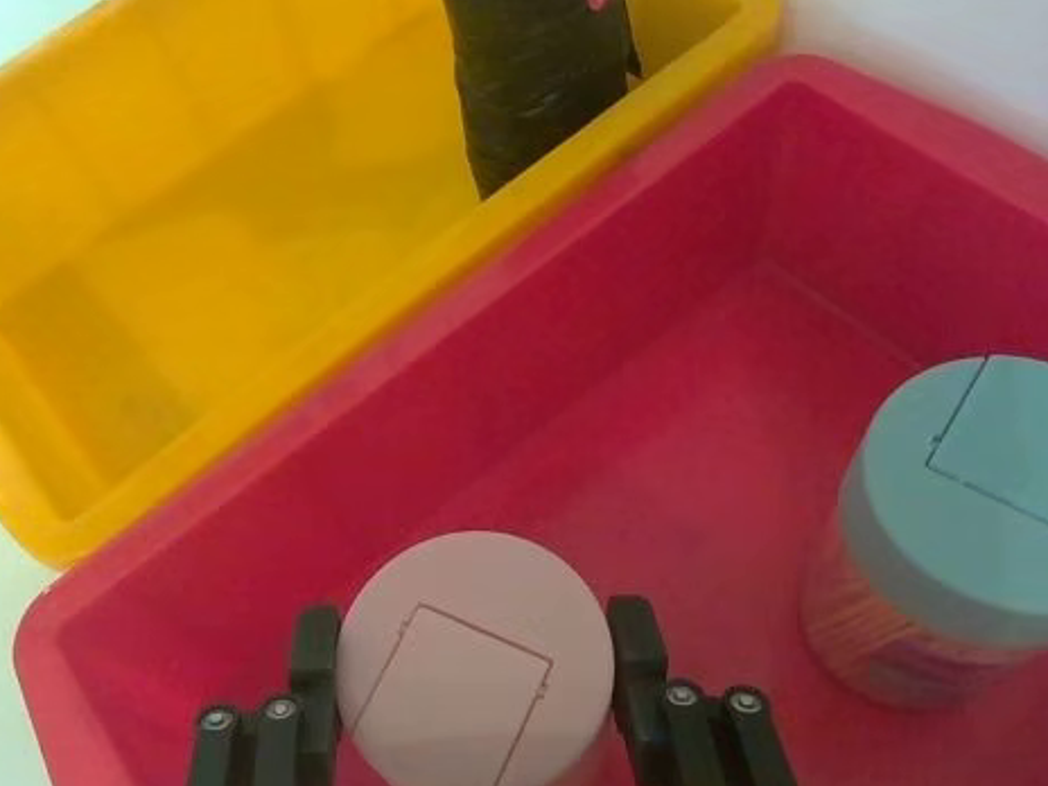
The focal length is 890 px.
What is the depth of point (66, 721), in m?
0.18
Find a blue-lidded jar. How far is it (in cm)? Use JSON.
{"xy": [990, 495], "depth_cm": 14.7}
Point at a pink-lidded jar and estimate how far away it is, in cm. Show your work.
Location: (459, 719)
Edges: (337, 674), (613, 674)
Apparent size = 613 - 337 = 276 px
Physical size ≈ 4.9 cm
Depth = focal length · physical size / apparent size = 890 · 4.9 / 276 = 15.8 cm
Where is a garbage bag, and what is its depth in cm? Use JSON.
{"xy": [538, 44], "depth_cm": 21.8}
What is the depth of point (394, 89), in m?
0.34
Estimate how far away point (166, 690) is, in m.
0.22
